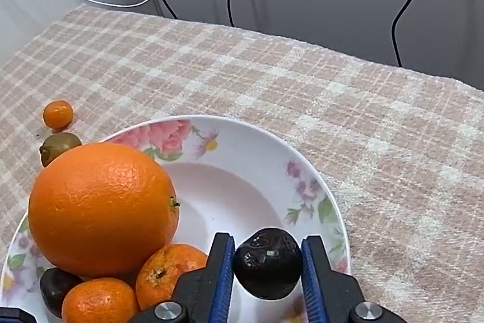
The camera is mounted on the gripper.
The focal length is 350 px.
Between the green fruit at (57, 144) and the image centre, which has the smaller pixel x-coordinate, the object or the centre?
the object
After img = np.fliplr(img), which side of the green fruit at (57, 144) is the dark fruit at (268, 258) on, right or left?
left
